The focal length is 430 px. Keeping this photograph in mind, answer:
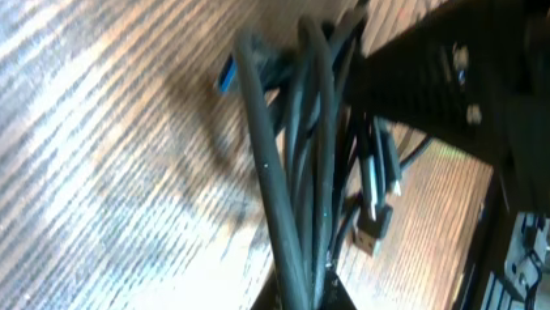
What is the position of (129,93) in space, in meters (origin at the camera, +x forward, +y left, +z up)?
(0.143, 0.047, 0.020)

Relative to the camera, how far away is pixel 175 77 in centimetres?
15.3

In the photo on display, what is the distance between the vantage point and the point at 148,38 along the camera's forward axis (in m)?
0.146

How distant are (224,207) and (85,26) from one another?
79 mm

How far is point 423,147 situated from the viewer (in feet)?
0.848

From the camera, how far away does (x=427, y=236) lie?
26.9 centimetres

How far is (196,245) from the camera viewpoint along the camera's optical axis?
16.2cm

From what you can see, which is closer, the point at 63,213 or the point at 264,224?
the point at 63,213

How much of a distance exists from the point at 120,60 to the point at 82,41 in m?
0.012

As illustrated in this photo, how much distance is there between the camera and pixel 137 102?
145 millimetres

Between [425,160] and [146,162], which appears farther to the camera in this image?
[425,160]

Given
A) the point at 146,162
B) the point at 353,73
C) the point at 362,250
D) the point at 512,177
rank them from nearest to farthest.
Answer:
the point at 512,177 → the point at 146,162 → the point at 353,73 → the point at 362,250

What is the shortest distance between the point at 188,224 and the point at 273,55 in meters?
0.076

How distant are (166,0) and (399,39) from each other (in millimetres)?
86

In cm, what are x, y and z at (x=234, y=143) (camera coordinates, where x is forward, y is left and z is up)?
(17.0, 1.6, 0.5)

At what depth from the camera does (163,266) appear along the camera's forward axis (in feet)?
0.505

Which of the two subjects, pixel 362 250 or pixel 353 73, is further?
pixel 362 250

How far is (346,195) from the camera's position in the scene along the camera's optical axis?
21.0 centimetres

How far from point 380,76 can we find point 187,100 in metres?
0.076

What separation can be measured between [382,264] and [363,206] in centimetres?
5.3

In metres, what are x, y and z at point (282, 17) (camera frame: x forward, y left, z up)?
(0.184, -0.004, 0.060)

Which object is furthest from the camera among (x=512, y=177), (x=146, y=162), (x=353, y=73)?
(x=353, y=73)

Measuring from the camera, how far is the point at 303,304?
0.079 m
